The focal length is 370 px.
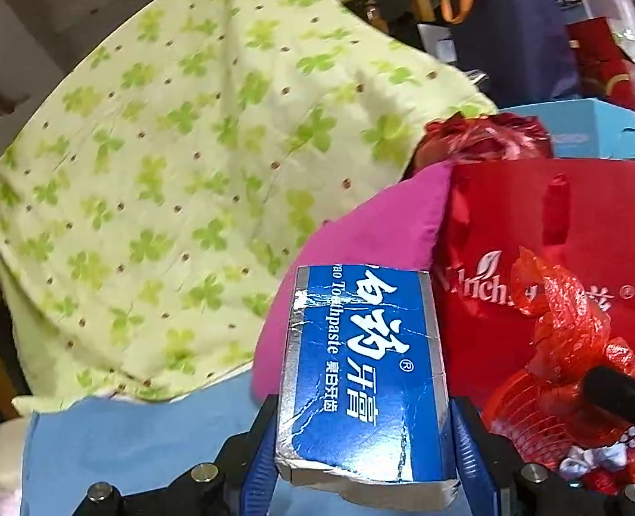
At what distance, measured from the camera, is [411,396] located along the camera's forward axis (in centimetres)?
10.5

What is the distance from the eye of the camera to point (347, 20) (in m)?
0.85

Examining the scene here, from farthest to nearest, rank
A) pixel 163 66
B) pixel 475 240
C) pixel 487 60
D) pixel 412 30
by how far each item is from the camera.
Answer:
pixel 412 30, pixel 163 66, pixel 487 60, pixel 475 240

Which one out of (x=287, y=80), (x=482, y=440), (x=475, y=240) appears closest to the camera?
(x=482, y=440)

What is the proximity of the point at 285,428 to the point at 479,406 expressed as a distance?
0.43 metres

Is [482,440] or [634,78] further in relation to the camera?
[634,78]

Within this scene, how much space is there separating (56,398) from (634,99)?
1.51 meters

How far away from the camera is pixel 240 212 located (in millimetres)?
1017

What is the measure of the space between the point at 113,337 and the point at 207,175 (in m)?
0.52

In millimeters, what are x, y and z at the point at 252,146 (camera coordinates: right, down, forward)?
(-163, -273, 858)

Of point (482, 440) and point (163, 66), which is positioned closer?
point (482, 440)

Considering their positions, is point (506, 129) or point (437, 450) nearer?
point (437, 450)

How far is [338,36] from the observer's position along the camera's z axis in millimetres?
817

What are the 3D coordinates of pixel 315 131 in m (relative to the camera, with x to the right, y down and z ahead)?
(-0.009, -0.272, 0.757)

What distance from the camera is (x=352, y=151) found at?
0.73m

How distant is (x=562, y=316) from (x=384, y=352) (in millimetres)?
97

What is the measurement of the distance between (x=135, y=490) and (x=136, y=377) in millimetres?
403

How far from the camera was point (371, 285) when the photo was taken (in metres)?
0.14

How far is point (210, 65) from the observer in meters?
1.01

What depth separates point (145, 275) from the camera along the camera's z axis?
964 mm

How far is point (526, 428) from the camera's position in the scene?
297mm

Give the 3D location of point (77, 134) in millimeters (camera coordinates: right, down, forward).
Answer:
(-751, -407, 910)

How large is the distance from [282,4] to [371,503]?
46.41 inches
